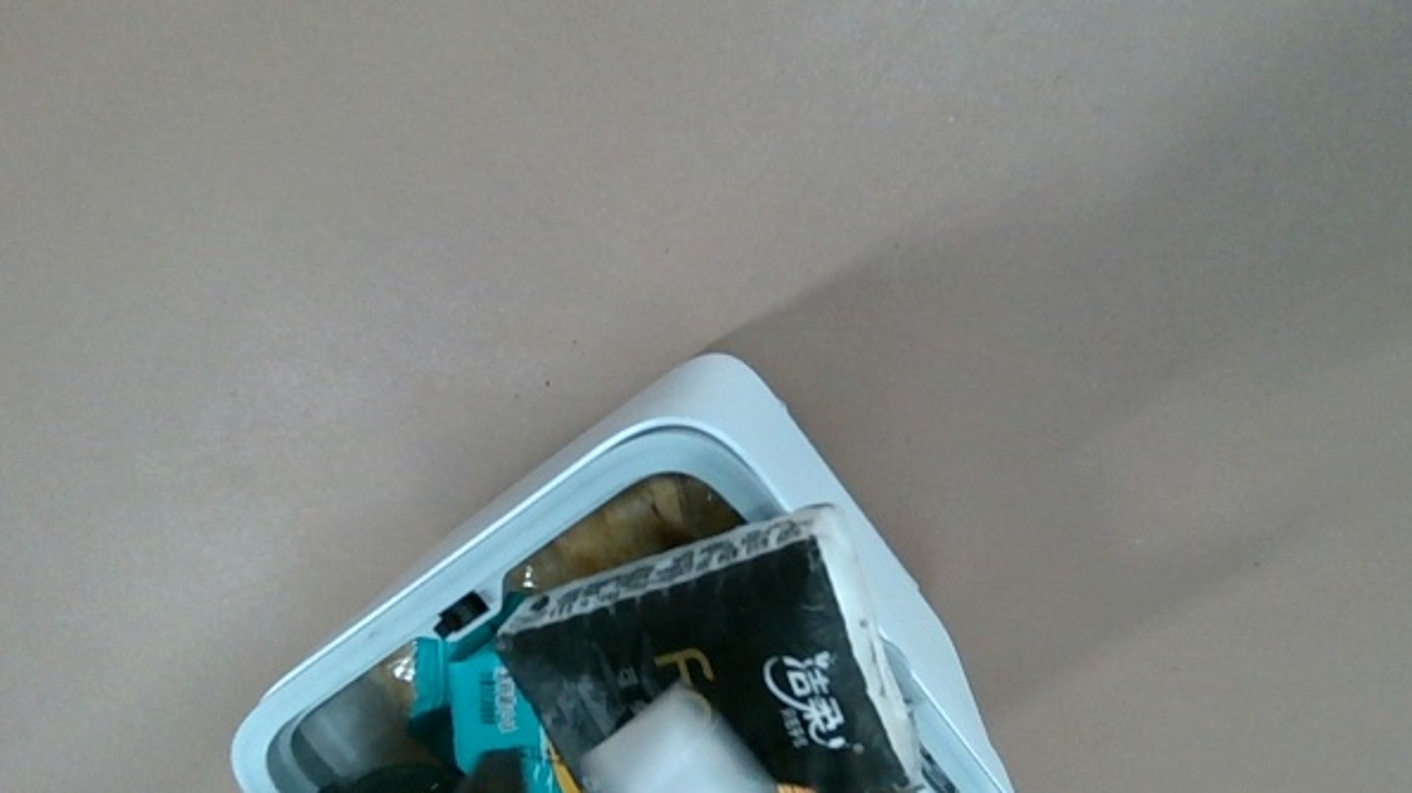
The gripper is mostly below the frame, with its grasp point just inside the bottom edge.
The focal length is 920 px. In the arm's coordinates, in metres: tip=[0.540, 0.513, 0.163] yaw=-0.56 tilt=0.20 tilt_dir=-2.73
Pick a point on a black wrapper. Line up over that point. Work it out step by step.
Black wrapper: at (702, 654)
Where the gripper would land: (673, 772)
Gap right in the image: about 0.003 m
Gap up in the image: about 0.016 m
Image right, in the arm's axes = (cos(yaw), sin(yaw)) = (cos(-0.56), sin(-0.56)) = (0.847, -0.531)
Image up, in the arm's axes = (-sin(yaw), cos(yaw)) = (0.531, 0.847)
Move = gap right * image right + gap up * image up = 0.003 * (0.847, -0.531) + 0.016 * (0.531, 0.847) = (0.011, 0.012) m
Target = tip + move = (0.540, 0.513) + (0.011, 0.012) = (0.551, 0.525) m
Length of the move = sqrt(0.011^2 + 0.012^2) = 0.016 m
Lined up before the move (within 0.02 m)? 0.016 < 0.02, so yes
